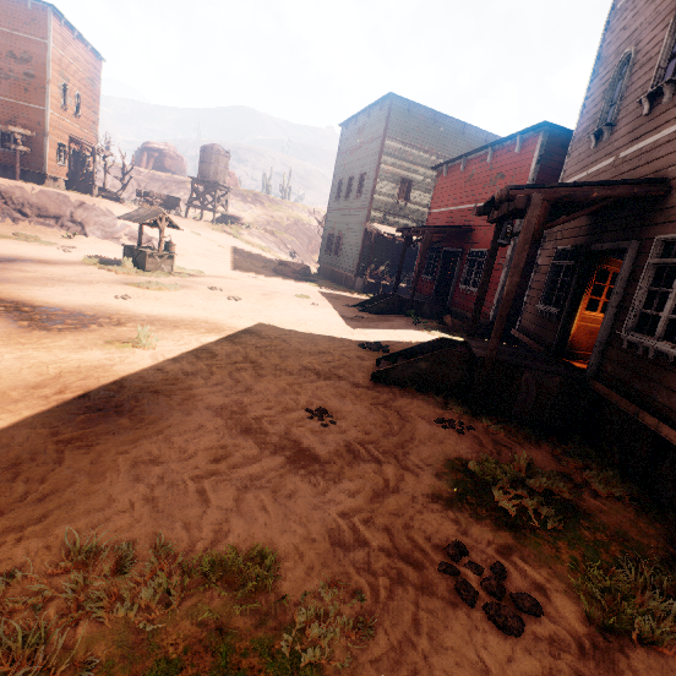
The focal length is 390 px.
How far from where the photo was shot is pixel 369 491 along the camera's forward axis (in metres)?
3.91

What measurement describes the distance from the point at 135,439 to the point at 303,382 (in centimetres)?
292

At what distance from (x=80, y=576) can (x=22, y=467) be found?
156 centimetres

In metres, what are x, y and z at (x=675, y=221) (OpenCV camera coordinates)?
(4.69, -1.63, 5.23)

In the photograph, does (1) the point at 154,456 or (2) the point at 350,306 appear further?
(2) the point at 350,306

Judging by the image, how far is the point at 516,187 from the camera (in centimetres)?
601

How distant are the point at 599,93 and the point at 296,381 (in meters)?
9.65

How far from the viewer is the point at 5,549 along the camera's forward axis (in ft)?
8.81

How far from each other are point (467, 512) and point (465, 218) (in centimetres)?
1404

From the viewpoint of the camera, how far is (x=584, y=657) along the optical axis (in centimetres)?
252

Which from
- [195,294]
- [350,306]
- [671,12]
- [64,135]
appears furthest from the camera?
[64,135]

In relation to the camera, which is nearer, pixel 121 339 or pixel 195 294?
pixel 121 339

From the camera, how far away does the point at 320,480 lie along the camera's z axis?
155 inches

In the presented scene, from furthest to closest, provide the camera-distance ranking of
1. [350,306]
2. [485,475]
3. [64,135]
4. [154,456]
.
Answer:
1. [64,135]
2. [350,306]
3. [485,475]
4. [154,456]

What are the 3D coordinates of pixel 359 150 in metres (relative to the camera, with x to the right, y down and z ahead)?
(1.44, -12.20, 25.28)

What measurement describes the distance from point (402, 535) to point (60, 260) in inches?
618

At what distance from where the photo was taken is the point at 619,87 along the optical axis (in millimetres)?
8281

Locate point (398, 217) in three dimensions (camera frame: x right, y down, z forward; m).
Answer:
(3.74, -7.38, 23.71)

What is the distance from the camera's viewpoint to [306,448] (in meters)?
4.52

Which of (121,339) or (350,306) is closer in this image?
(121,339)

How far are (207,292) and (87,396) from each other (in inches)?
344

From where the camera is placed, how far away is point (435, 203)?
18867 millimetres

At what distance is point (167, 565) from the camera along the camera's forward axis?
2798 millimetres
